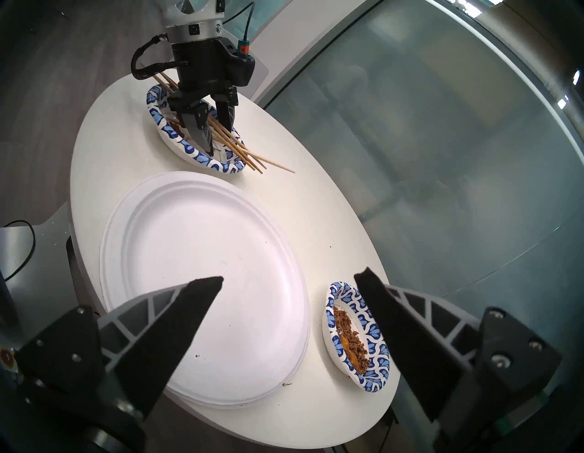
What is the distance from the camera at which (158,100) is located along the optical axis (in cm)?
28.9

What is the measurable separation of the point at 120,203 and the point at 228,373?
0.18 m

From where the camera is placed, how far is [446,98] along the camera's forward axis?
0.80 metres

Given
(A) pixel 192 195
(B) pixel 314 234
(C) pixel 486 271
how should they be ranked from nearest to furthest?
(A) pixel 192 195 < (B) pixel 314 234 < (C) pixel 486 271

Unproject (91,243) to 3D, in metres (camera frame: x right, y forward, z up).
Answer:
(-0.175, 0.171, -0.020)

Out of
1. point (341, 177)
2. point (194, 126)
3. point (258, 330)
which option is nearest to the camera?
point (258, 330)

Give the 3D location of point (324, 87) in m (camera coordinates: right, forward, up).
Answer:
(0.186, 1.134, 0.713)

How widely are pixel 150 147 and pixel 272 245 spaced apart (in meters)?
0.22

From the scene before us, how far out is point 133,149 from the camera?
10.24 inches

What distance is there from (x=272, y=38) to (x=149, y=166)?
1.49 metres

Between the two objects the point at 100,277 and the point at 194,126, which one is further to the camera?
the point at 194,126

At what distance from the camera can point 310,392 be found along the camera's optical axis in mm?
257

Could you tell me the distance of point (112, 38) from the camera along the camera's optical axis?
149.3cm

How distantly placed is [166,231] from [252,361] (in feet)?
0.53

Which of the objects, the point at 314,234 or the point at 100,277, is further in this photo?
the point at 314,234

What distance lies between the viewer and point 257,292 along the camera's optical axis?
10.84 inches

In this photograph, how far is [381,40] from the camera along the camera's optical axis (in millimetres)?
958

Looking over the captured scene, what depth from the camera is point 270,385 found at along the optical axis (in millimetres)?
202

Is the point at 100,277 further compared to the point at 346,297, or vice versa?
the point at 346,297

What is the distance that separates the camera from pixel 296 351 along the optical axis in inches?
10.05

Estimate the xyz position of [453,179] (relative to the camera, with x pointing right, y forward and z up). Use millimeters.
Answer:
(632, 787, 160)

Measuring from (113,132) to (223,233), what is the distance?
19.2cm

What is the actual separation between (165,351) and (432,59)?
1.26 meters
